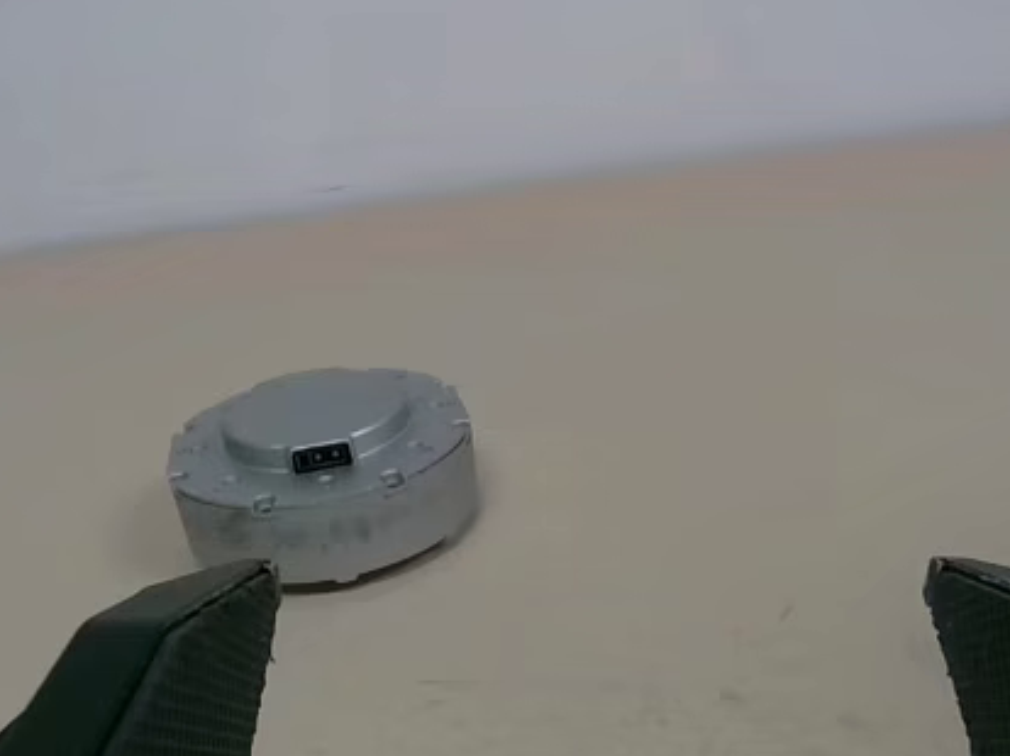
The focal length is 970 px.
**Question:** Would lifting the lid @ column 320, row 418 straight up in the picture leave it on the left side of the image?
1) yes 2) no
**Answer:** 1

**Question:** I want a half-size crop that excludes the housing @ column 330, row 508. Which half do I discard, right or left?
1) right 2) left
**Answer:** 2

**Question:** To move the lid @ column 320, row 418 toward the frame edge it is already nearest, should the wrist yaw right or left?
1) right 2) left
**Answer:** 1

